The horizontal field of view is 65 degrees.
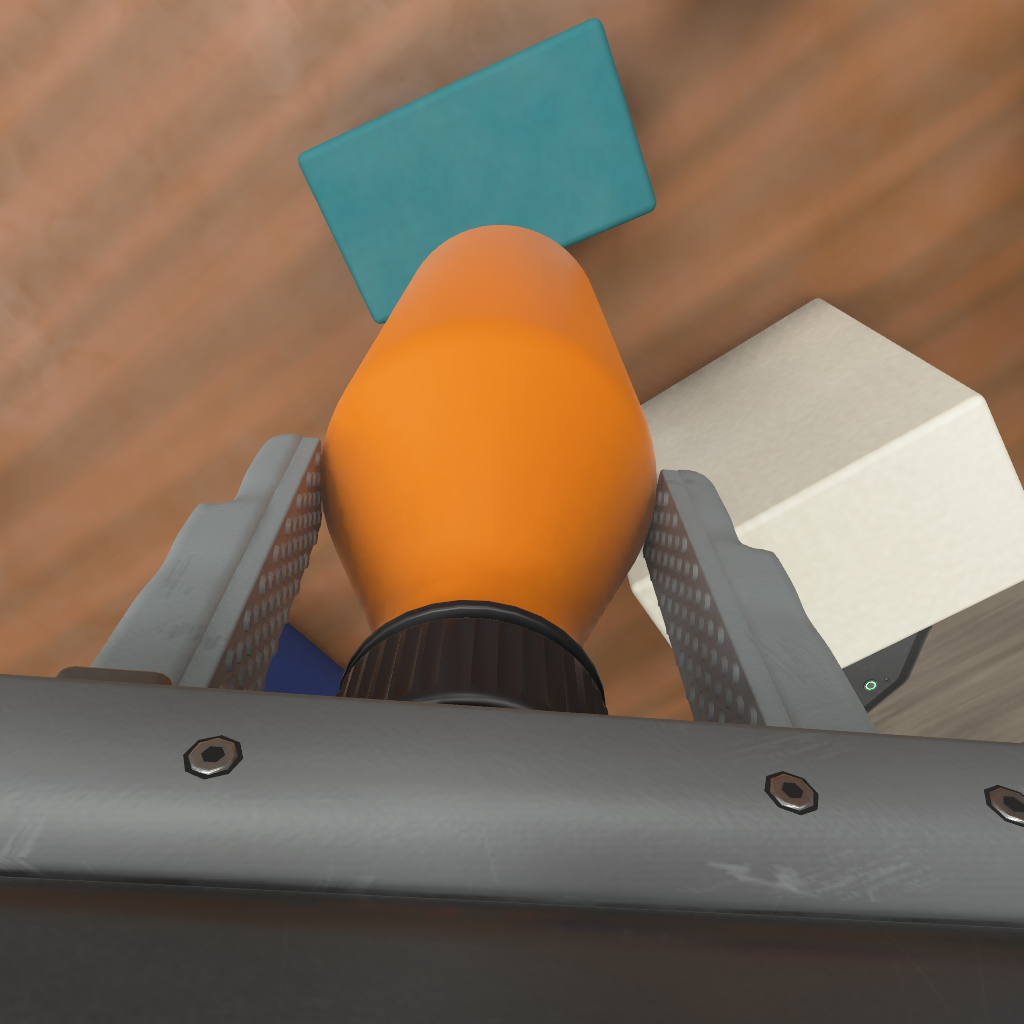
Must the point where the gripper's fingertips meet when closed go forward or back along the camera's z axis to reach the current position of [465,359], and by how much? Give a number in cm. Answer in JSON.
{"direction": "back", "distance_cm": 2.5}

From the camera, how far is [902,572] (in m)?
0.37

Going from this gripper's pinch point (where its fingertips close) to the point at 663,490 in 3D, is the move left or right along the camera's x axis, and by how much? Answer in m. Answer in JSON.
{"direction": "right", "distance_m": 0.034}

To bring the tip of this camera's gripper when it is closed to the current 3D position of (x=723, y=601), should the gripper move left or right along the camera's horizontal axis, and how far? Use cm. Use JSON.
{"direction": "right", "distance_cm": 3.7}

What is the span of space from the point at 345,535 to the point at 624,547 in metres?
0.05

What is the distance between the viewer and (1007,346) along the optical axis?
0.53 meters

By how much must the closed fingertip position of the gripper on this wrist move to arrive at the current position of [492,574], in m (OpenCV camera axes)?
(0.002, 0.011, -0.057)

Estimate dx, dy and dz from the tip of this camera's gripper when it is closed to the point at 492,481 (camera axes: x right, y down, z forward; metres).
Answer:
(0.002, -0.001, -0.044)

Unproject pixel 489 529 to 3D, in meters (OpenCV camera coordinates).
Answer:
(-0.003, 0.002, 0.114)

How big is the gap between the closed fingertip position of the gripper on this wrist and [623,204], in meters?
0.24

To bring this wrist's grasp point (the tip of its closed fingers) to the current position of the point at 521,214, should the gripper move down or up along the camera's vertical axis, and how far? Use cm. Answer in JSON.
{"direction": "up", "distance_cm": 12.9}

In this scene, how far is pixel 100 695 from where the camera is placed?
2.88 inches

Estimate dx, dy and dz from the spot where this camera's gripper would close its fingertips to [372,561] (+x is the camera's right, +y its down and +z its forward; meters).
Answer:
(-0.016, 0.011, -0.042)

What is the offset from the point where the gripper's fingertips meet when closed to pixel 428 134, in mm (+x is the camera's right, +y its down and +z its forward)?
(-31, -157, 179)

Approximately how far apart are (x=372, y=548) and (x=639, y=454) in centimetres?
5.3

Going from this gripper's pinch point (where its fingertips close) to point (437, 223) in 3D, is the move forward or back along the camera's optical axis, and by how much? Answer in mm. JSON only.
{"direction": "forward", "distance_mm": 195}

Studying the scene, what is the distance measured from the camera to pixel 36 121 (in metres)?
0.47

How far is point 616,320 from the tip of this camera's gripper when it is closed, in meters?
0.38

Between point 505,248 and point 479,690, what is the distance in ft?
0.55

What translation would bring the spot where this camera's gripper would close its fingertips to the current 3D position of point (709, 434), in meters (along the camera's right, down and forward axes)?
(0.115, -0.040, 0.286)
